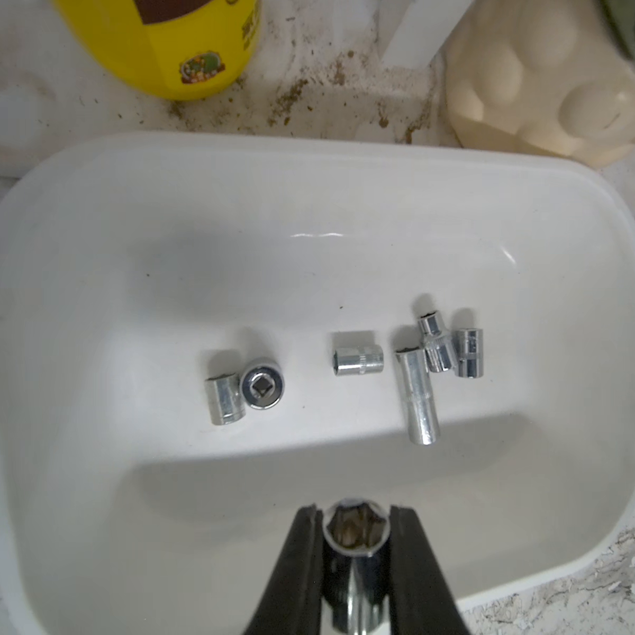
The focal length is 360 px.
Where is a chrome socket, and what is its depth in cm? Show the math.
Location: (436, 340)
Edge pixels: (429, 313), (444, 371)
Size in the image = √((444 - 429)² + (371 - 313)²) = 60 px
Physical size ≈ 3.0 cm
Distance from the camera = focal length × physical size / size in the image = 360 × 3.0 / 60 = 18.0 cm
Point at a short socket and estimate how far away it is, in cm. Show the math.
Location: (362, 360)
Edge pixels: (332, 362), (383, 358)
Size in the image = √((383 - 332)² + (362 - 358)²) = 51 px
Physical size ≈ 2.7 cm
Distance from the camera = focal length × physical size / size in the image = 360 × 2.7 / 51 = 19.1 cm
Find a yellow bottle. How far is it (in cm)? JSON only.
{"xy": [179, 47], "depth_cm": 11.5}
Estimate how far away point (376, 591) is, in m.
0.077
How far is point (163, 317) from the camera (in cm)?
16.5
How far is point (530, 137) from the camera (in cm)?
15.2
